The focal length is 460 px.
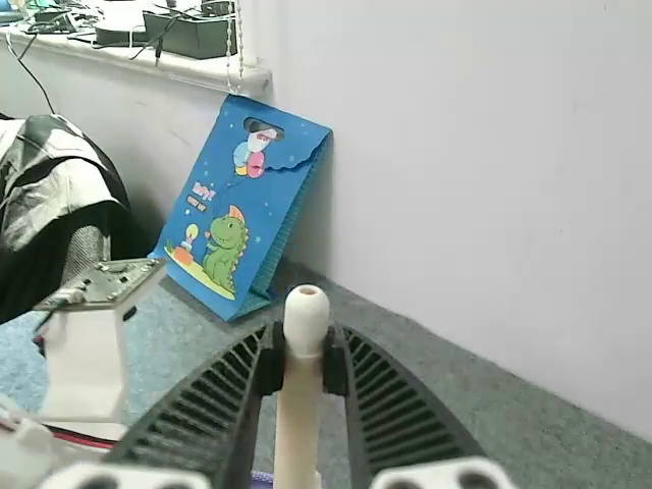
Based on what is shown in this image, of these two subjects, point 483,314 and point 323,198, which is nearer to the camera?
point 483,314

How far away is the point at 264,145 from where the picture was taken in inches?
24.95

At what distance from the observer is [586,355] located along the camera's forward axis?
0.450 meters

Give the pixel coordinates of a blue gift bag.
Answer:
[239, 209]

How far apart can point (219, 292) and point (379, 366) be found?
1.666ft

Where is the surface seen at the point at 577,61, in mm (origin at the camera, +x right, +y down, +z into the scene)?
(197, -150, 377)

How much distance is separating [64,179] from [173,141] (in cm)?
19.8

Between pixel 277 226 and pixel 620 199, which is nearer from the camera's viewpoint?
pixel 620 199

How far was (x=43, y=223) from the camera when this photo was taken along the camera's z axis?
74.2 centimetres

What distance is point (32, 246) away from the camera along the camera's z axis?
0.742 metres

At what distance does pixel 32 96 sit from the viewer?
131.1cm

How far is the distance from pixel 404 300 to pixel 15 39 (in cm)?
134.6

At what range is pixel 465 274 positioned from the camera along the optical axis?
1.675ft

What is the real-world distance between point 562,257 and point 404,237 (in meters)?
0.176

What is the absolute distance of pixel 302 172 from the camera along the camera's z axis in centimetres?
58.2

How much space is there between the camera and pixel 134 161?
100.5 cm

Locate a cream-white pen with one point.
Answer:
[304,317]

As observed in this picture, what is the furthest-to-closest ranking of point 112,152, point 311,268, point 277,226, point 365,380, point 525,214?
point 112,152 > point 311,268 > point 277,226 > point 525,214 > point 365,380

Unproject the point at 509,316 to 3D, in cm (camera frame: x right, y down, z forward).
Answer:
(18.4, 7.6, 49.0)
